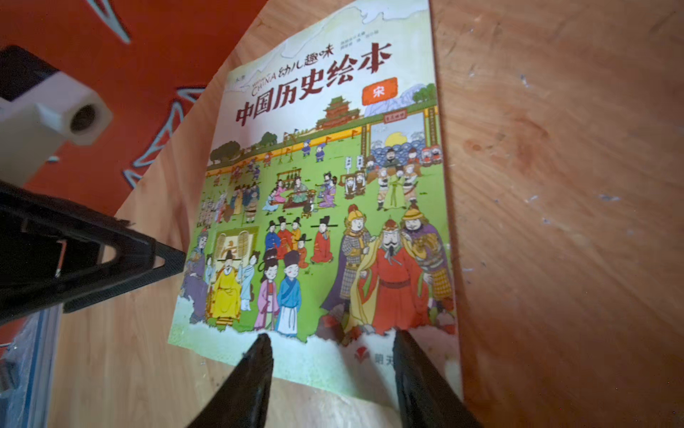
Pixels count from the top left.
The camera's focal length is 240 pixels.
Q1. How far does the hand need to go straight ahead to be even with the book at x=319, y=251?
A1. ~4.7 centimeters

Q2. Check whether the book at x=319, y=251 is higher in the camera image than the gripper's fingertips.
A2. yes

